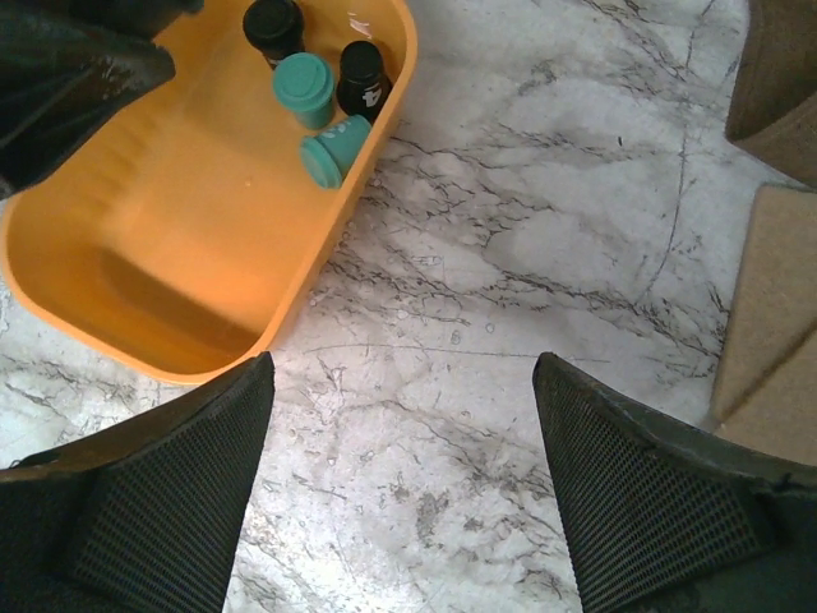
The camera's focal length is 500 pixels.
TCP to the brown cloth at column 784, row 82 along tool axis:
23 cm
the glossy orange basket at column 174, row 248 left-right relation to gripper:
left
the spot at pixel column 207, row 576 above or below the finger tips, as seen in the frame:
below
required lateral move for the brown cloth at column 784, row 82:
right
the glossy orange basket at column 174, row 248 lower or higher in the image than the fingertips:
higher
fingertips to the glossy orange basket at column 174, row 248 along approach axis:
15 cm
